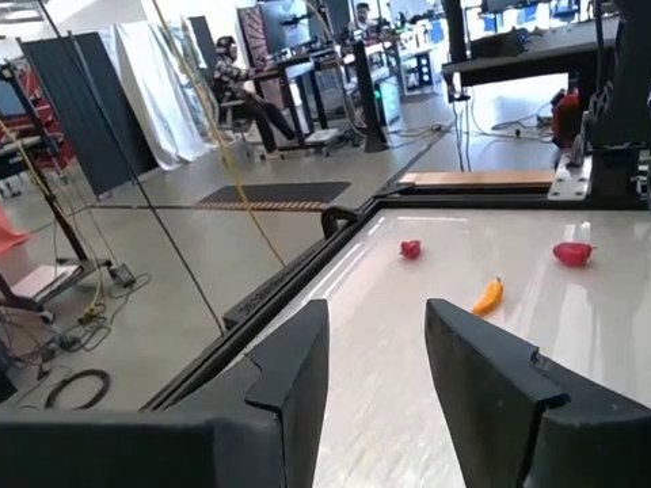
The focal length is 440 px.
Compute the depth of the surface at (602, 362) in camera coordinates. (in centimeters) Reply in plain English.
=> From the viewpoint of this photo, the surface at (602, 362) is 38.7 cm away.
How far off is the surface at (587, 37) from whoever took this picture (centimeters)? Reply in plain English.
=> Measured from the camera, the surface at (587, 37) is 115.3 cm away.
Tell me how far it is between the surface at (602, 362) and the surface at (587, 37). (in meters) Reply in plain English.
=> A straight line from the surface at (602, 362) to the surface at (587, 37) would be 1.107 m long.
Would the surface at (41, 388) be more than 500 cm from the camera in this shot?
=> No.
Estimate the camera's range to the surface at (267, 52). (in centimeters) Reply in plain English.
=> Along the camera's viewing axis, the surface at (267, 52) is 418.1 cm out.
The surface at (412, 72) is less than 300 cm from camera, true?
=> No.
